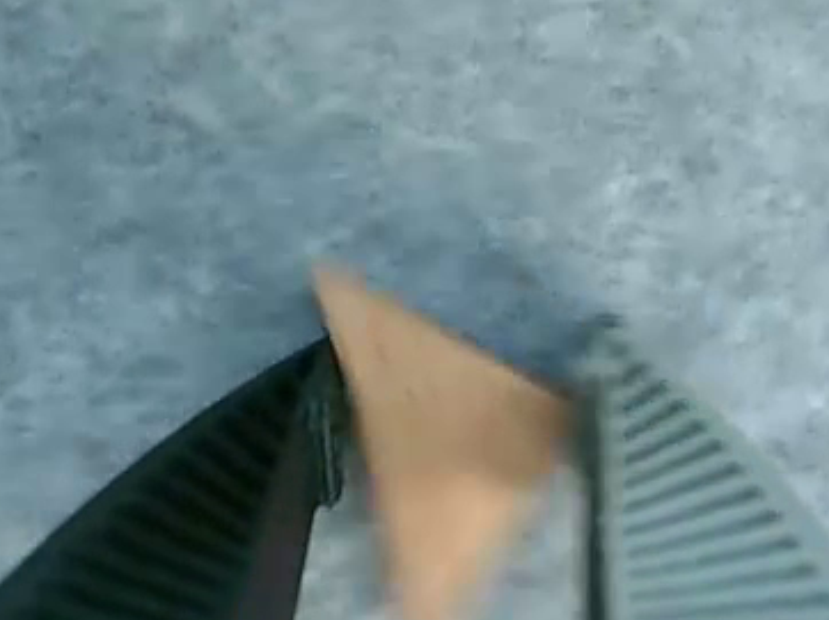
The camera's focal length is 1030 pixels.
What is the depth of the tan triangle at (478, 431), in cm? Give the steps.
Physical span ≈ 2.5 cm
Opposite edges: (365, 459), (572, 408)
Span in the image = √((572 − 365)² + (459 − 408)²) = 213 px
Distance from the camera = focal length × physical span ÷ span in the image = 1030 × 2.5 ÷ 213 = 12.1 cm
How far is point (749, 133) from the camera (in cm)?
12.1
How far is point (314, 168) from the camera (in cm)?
11.9
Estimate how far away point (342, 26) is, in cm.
11.7
